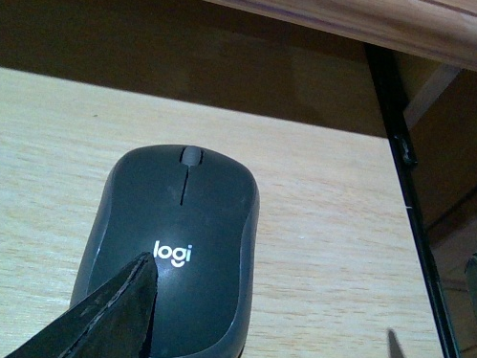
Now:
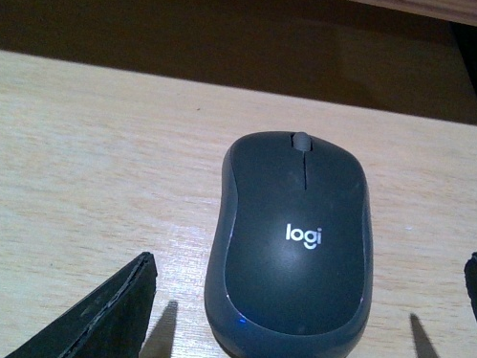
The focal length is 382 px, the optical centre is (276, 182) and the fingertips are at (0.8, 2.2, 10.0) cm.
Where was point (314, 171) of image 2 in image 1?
[196, 187]
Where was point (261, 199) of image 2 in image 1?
[132, 215]
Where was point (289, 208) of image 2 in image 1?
[160, 224]
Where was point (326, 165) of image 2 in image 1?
[210, 179]
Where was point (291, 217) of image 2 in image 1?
[160, 234]
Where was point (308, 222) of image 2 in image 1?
[178, 239]
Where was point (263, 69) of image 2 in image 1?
[170, 77]
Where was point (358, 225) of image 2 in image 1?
[236, 241]
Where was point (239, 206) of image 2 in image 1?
[110, 222]
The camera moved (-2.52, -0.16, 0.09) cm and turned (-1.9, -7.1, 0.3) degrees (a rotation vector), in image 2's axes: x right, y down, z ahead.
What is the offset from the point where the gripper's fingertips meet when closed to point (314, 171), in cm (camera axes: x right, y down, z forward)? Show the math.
Match in image 1: (196, 187)
Lens distortion: small
Without the rotation = (196, 187) rotated by (1.9, 7.1, -0.3) degrees = (244, 175)
Parallax in x = 244 − 314 = -70 px
Pixels from centre = 244 − 276 = -32 px
Depth = (focal length × move right − pixels from centre × move ahead) ÷ parallax = (382 × (-2.52) − (-32) × 0.09) ÷ (-70) = (-962.64 − (-2.88)) ÷ (-70) = -959.76 ÷ (-70) = 13.7 cm
Right of the camera = (x − centre x) × depth ÷ focal length = (314 − 276) × 13.7 ÷ 382 = 1.4 cm
Down from the camera = (y − centre y) × depth ÷ focal length = (171 − 182) × 13.7 ÷ 382 = -0.4 cm
From the fingertips = (right, down, depth) − fingertips = (1.4, -0.4, 13.7) − (0.8, 2.2, 10.0) = (0.6, -2.6, 3.7) cm
Between the fingers? no
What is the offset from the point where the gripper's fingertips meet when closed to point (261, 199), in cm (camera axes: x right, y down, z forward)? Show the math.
Match in image 1: (132, 215)
Lens distortion: small
Without the rotation = (132, 215) rotated by (1.9, 7.1, -0.3) degrees = (184, 202)
Parallax in x = 184 − 261 = -77 px
Pixels from centre = 184 − 276 = -92 px
Depth = (focal length × move right − pixels from centre × move ahead) ÷ parallax = (382 × (-2.52) − (-92) × 0.09) ÷ (-77) = (-962.64 − (-8.28)) ÷ (-77) = -954.36 ÷ (-77) = 12.4 cm
Right of the camera = (x − centre x) × depth ÷ focal length = (261 − 276) × 12.4 ÷ 382 = -0.5 cm
Down from the camera = (y − centre y) × depth ÷ focal length = (199 − 182) × 12.4 ÷ 382 = 0.6 cm
From the fingertips = (right, down, depth) − fingertips = (-0.5, 0.6, 12.4) − (0.8, 2.2, 10.0) = (-1.3, -1.6, 2.4) cm
Between the fingers? no
